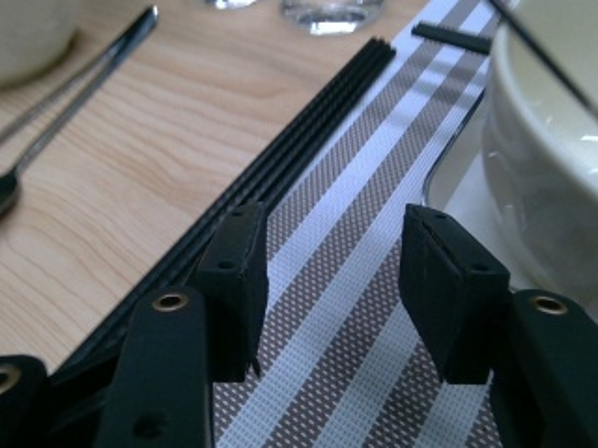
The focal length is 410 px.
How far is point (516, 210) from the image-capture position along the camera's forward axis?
10.1 centimetres

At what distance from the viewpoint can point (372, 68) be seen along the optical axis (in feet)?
0.673

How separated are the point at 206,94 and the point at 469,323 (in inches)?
6.98

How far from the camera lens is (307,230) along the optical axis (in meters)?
0.154

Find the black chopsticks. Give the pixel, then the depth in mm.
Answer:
(281, 163), 171 mm

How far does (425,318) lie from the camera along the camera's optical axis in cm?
8.6

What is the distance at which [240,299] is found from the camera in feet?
0.240

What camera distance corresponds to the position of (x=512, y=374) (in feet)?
0.214

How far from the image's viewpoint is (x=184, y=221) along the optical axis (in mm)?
161

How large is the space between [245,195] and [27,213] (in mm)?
94

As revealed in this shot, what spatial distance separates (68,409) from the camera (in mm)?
61

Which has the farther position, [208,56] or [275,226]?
[208,56]

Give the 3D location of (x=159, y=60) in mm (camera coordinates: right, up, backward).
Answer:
(-78, 92, -229)

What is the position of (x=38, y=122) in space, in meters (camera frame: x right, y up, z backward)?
(-0.132, 0.052, -0.206)

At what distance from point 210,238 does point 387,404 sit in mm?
83

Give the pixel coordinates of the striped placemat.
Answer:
(346, 308)

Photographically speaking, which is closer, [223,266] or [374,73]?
[223,266]

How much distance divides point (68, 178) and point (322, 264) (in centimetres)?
12.2

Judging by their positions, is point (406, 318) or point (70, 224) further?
point (70, 224)

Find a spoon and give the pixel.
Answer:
[583,98]
